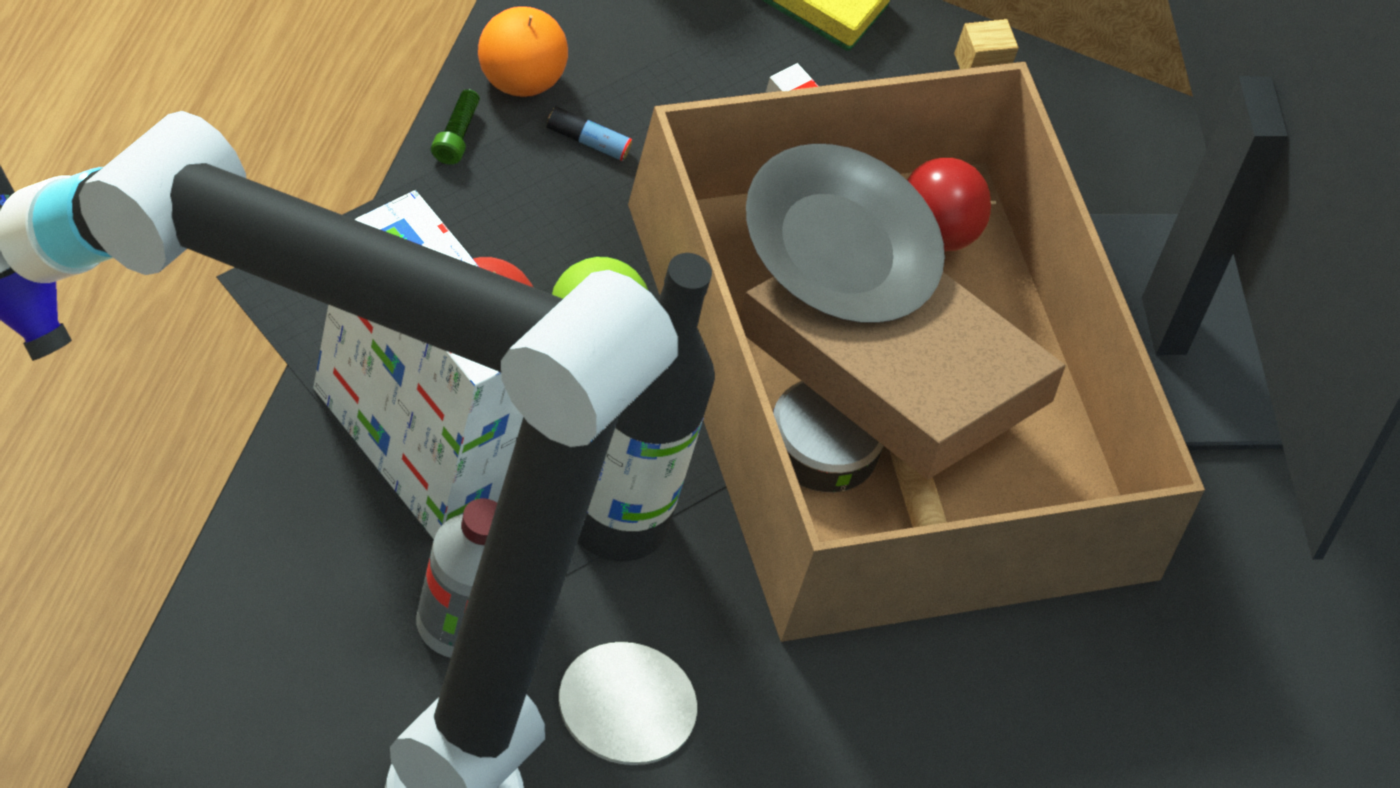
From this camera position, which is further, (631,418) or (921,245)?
(921,245)

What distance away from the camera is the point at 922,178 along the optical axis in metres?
3.240

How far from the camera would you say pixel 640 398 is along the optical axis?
9.632 feet

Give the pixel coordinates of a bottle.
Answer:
(655, 432)

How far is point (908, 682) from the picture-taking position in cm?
307.4

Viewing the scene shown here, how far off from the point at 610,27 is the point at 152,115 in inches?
42.20

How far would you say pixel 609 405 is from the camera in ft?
8.102

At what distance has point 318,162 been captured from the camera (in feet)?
14.242

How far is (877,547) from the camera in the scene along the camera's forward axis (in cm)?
300.0

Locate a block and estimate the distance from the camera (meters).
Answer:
(986, 44), 3.391 meters

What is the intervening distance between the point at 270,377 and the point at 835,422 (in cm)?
115.3

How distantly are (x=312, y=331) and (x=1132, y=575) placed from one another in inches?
24.82

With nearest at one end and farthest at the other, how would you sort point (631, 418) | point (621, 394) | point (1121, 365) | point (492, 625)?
1. point (621, 394)
2. point (492, 625)
3. point (631, 418)
4. point (1121, 365)

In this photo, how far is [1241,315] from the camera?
331.2 cm

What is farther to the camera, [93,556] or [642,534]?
[93,556]

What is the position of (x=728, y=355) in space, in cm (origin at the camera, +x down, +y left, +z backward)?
(-2.8, -2.1, -309.8)

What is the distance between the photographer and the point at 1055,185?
3237 millimetres

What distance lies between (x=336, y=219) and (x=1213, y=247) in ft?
2.719

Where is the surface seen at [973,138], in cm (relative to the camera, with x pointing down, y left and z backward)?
(-19.9, -21.3, -333.1)
